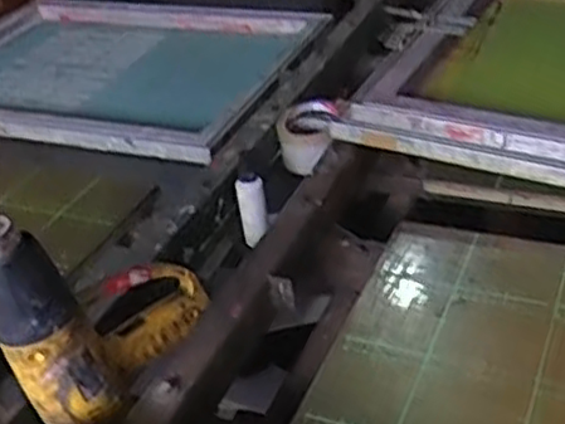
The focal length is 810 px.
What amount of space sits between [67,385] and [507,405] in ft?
1.20

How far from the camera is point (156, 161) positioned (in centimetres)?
108.7

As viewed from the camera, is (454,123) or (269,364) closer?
(454,123)

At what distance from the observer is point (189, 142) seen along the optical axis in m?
1.07

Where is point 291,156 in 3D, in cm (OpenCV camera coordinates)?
(1.2, -7.3, 106.8)

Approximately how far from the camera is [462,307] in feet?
2.59

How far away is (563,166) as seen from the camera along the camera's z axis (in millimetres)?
857

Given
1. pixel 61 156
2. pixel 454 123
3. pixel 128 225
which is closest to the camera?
pixel 454 123

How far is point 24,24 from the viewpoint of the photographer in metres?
1.48

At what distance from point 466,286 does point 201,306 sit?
265mm

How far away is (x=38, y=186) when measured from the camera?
107.5cm

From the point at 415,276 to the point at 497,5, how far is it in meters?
0.56

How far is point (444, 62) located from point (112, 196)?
0.49 m

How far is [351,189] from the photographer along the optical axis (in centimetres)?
105.0

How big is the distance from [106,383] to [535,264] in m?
0.44

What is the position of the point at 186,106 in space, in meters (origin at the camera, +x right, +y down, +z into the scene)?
(-0.135, -0.150, 1.150)

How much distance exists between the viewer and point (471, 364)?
2.364 ft

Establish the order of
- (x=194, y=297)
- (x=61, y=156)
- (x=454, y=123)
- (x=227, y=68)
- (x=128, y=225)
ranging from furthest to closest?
1. (x=227, y=68)
2. (x=61, y=156)
3. (x=128, y=225)
4. (x=454, y=123)
5. (x=194, y=297)

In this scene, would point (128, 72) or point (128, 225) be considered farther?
point (128, 72)

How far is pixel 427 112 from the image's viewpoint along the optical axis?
2.991ft

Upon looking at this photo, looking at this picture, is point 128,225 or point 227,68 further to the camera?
point 227,68

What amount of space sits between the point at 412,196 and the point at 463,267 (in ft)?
0.64

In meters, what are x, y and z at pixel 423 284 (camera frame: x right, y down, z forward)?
(0.144, 0.074, 0.822)
